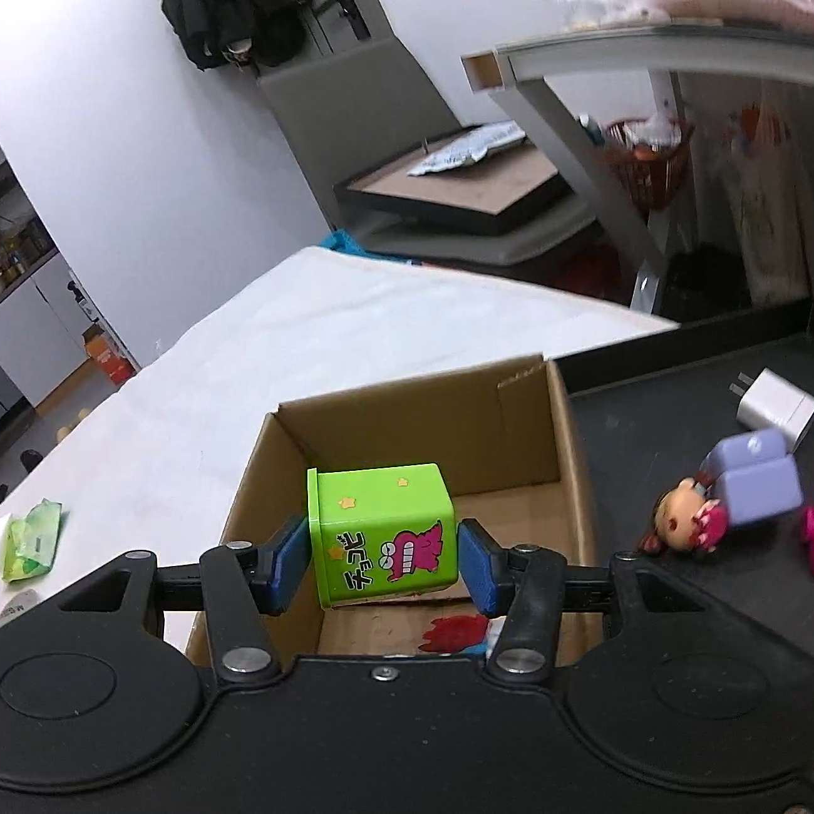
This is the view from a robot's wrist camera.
Going from the green cartoon box @ [379, 526] to the black tray @ [654, 402] in camera left/right, up/down and forward/back terms: 7 inches right, 1 inch up and 6 inches forward.
toward the green cartoon box @ [379, 526], the camera-relative depth direction for the white charger: closer
Carrying the white charger to the cardboard box @ [498, 431] means a horizontal move to the left in the frame.
For the green cartoon box @ [379, 526] versus the white charger in the camera frame, the vertical direction is down.
toward the cardboard box @ [498, 431], the camera-relative depth direction for the green cartoon box @ [379, 526]: farther
